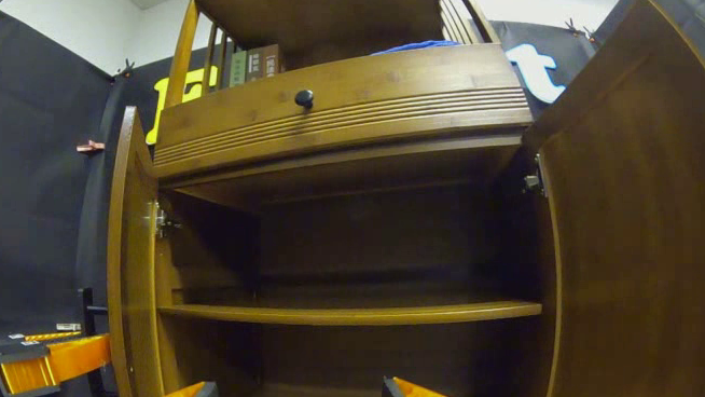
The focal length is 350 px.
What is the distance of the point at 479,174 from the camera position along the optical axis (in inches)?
22.23

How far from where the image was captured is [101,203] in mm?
968

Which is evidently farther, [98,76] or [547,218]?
[98,76]

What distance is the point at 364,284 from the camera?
2.477 ft

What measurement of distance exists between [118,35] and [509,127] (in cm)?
228.3

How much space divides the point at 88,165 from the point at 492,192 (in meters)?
1.280

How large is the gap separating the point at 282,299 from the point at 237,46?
81.0 cm

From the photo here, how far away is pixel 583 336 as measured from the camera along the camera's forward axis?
24.7cm

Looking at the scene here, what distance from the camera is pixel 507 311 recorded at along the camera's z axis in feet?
1.109

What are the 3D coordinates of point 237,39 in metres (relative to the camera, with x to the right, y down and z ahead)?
(-0.307, -0.529, 0.864)

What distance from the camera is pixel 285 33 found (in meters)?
0.866

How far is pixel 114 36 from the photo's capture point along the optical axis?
1.547m

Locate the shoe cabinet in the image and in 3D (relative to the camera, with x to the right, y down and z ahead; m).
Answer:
[349, 123], at (-0.001, -0.110, 0.438)

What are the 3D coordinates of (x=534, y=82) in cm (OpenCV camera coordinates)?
(59.9, -43.0, 95.9)

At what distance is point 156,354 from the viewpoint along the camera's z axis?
0.411m

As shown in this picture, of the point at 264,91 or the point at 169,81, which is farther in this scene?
the point at 169,81

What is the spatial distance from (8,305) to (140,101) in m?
0.958
